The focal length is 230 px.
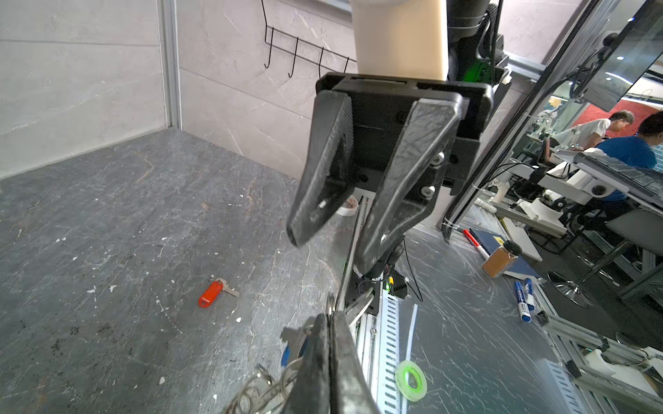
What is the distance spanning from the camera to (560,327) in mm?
570

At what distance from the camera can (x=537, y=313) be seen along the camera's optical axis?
599 mm

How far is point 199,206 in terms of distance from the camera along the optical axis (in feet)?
1.841

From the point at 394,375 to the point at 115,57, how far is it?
945 mm

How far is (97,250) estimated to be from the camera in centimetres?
40.9

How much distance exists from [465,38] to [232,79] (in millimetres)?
739

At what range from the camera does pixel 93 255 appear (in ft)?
1.310

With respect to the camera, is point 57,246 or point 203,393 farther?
point 57,246

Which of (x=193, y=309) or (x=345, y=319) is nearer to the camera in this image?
(x=345, y=319)

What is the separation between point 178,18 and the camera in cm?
70.1

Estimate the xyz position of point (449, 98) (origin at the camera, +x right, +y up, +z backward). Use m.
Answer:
(0.057, 0.044, -0.112)

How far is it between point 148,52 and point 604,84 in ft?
3.678

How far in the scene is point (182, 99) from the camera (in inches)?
32.25

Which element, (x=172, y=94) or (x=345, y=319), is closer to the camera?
(x=345, y=319)

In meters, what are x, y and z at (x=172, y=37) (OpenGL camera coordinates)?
(-0.492, 0.459, -0.716)

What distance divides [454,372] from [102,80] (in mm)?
1018

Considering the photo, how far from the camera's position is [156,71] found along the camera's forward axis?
730 millimetres
